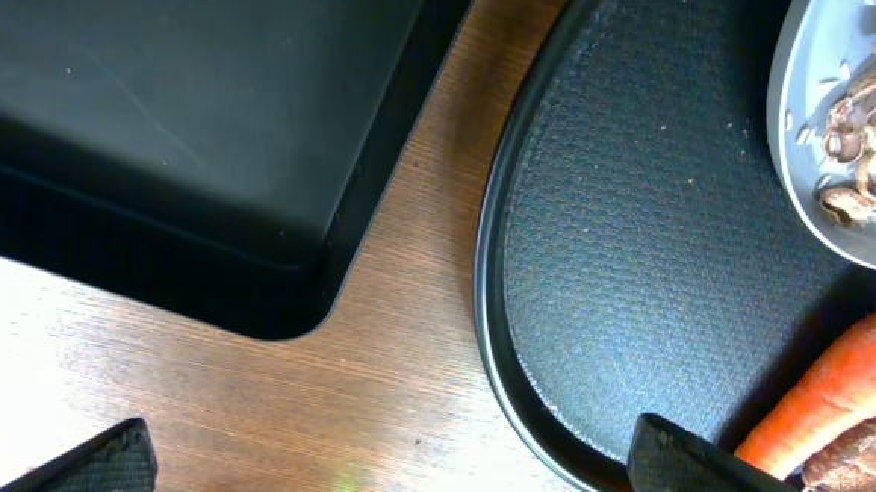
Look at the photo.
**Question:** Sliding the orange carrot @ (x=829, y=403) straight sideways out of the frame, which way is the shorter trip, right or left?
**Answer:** right

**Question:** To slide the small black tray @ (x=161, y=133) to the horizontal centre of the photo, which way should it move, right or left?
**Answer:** right

